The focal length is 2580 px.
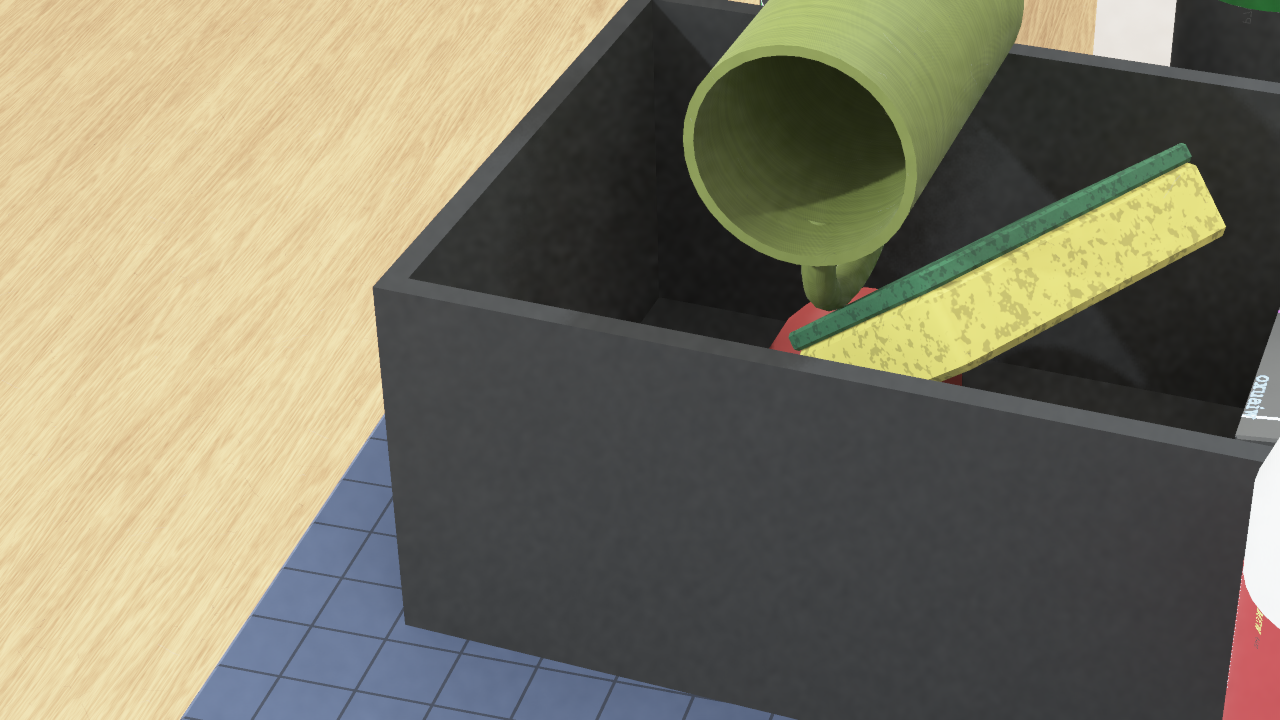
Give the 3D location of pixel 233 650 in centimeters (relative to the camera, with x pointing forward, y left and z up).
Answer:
(76.9, 12.1, -8.7)

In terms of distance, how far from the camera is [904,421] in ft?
2.19

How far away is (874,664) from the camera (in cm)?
71.5

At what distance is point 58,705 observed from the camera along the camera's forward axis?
2.03 metres

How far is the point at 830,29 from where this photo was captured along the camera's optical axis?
68.6cm

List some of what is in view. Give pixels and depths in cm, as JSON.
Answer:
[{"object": "sponge", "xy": [1024, 274], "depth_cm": 72.2}]

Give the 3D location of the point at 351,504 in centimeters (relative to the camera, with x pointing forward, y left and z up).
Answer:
(82.8, 9.3, -4.6)

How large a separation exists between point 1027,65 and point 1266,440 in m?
0.16

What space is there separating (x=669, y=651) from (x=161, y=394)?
1714mm

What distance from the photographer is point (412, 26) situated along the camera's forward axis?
3018 mm

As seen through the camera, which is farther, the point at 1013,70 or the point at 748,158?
the point at 1013,70

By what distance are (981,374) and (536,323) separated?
231mm

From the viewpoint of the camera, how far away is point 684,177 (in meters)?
0.89

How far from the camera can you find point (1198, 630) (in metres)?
0.67

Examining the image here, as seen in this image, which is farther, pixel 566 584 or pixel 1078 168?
pixel 1078 168

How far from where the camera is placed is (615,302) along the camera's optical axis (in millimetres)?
878

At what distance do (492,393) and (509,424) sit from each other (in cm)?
1.0

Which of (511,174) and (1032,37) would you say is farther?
(1032,37)
